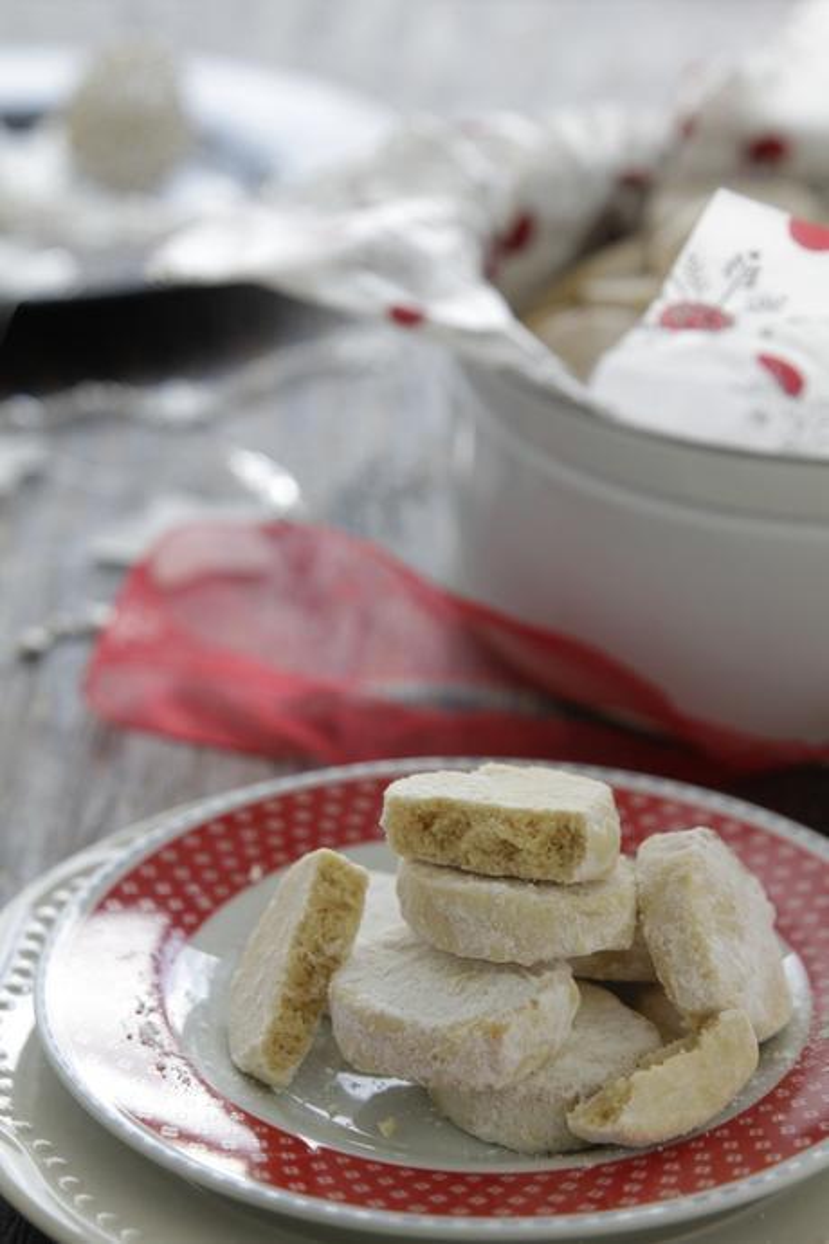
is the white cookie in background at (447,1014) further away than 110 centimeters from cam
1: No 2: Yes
1
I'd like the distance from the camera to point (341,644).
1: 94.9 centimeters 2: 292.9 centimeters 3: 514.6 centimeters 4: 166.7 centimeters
1
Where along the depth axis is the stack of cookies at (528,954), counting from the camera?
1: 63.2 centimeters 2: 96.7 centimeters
1
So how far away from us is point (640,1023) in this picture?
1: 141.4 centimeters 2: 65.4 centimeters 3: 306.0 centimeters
2
